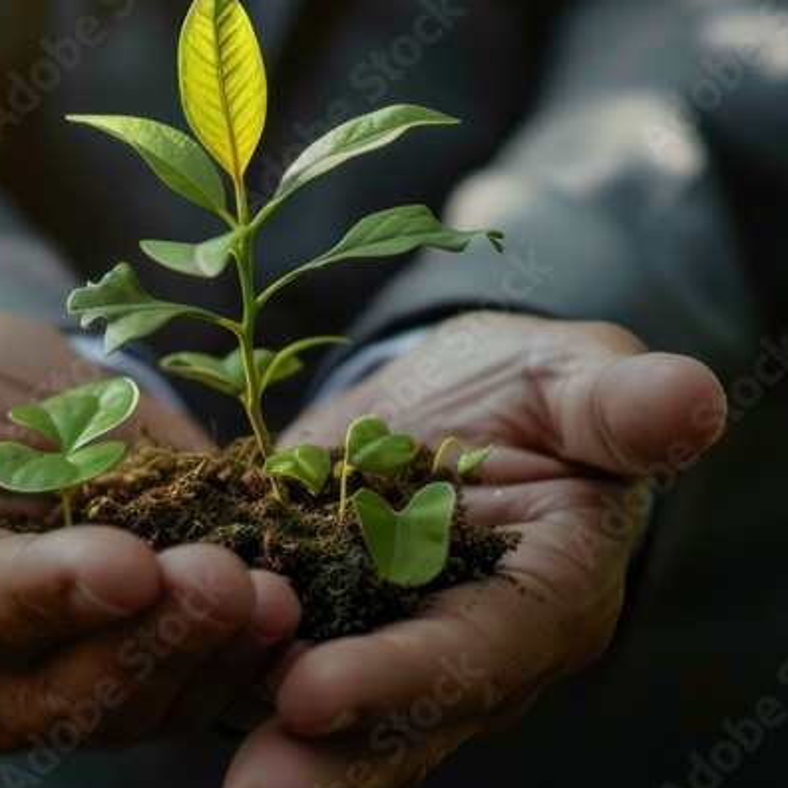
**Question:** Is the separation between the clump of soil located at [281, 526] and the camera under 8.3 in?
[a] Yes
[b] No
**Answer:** [b]

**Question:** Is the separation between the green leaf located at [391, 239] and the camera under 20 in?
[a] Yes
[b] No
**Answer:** [a]

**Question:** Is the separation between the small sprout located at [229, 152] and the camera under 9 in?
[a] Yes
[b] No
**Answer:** [b]

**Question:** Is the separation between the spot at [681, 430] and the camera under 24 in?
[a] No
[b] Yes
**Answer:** [b]

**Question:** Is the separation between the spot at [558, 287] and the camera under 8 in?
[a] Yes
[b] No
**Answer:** [b]

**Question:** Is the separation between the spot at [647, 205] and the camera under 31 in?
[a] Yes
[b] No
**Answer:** [a]

